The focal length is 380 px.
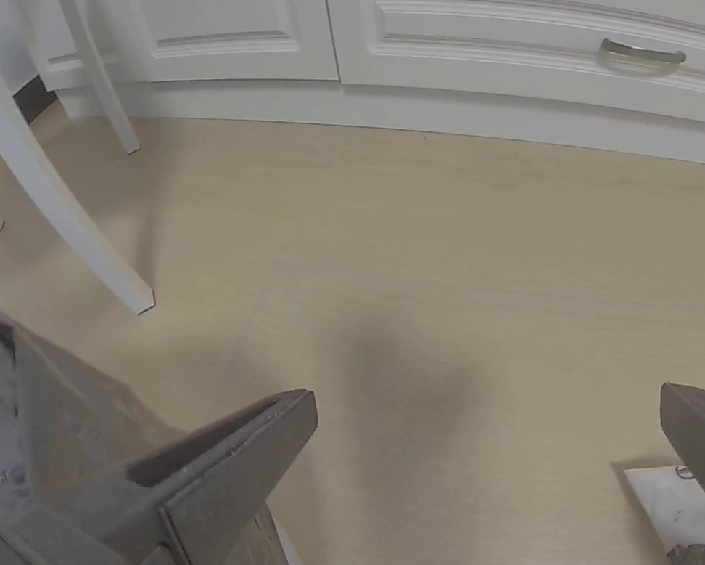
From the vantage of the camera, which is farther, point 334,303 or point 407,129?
point 407,129

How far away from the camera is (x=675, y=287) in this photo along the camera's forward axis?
12.07 inches

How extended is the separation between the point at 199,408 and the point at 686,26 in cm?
66.1

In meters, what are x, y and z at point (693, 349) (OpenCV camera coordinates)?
(0.318, 0.084, 0.269)

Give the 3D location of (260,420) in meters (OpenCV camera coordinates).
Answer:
(-0.021, 0.030, 0.085)

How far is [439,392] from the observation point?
32.7 centimetres

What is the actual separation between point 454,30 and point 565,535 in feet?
1.712

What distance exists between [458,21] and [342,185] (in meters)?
0.256

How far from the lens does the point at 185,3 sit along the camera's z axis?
0.470 m

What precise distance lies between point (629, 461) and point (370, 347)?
0.822ft

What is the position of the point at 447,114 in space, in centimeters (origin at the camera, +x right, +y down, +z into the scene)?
(12.6, -23.7, 48.8)

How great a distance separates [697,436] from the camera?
61mm

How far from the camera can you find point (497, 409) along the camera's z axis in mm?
305

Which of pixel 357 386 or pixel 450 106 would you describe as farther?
pixel 450 106

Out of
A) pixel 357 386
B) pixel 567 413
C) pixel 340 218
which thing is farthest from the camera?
pixel 340 218

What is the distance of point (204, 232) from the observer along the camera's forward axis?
0.504m

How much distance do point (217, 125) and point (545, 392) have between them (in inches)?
25.88

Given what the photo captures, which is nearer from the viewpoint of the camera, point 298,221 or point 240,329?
point 240,329

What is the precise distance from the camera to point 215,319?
423 millimetres

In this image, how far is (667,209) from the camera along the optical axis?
35.9 cm

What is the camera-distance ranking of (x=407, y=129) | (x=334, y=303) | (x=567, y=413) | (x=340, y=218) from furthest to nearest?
(x=407, y=129)
(x=340, y=218)
(x=334, y=303)
(x=567, y=413)

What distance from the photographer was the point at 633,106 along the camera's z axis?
35.2cm

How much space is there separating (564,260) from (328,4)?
426mm
